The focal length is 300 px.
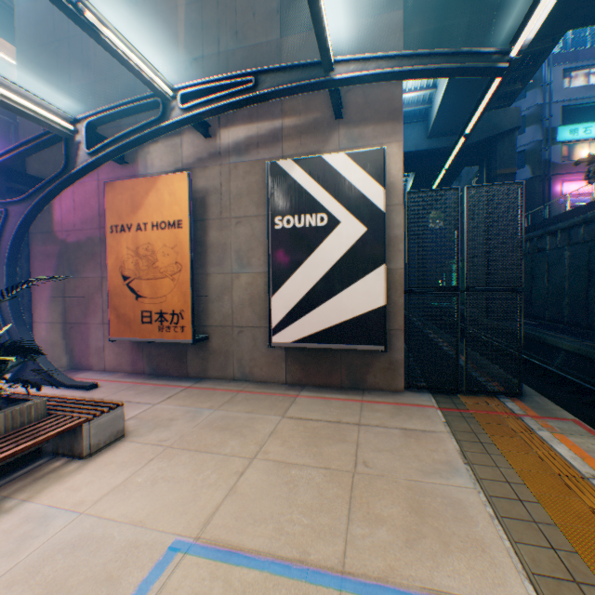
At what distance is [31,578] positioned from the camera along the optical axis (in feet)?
8.71

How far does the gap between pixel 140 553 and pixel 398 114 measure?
351 inches

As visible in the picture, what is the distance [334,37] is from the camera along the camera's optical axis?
7.38 m

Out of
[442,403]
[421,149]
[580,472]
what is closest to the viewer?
[580,472]

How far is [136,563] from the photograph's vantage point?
110 inches

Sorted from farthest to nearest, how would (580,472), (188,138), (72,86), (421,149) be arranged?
(421,149) > (72,86) > (188,138) > (580,472)

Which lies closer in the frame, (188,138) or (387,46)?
(387,46)

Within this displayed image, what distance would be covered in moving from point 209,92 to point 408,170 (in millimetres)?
22665

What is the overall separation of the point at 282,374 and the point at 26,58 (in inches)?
524

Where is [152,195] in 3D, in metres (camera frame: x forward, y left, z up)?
(7.83, 3.81, 2.68)

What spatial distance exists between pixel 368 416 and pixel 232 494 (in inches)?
122

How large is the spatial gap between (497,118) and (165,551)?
28911mm

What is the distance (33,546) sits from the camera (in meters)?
3.00

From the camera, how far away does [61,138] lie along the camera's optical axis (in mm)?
7781

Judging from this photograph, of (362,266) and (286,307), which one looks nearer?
(362,266)

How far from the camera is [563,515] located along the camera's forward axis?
333 cm

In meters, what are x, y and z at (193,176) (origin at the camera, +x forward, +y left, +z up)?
(8.48, 2.95, 3.46)

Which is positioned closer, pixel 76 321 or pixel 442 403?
pixel 442 403

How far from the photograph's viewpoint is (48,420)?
4.47 m

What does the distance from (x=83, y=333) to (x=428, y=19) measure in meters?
16.9

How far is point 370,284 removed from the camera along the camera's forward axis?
21.4 feet

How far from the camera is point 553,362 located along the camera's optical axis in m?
13.8

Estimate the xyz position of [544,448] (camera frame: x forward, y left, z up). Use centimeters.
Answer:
(466, -387, -237)
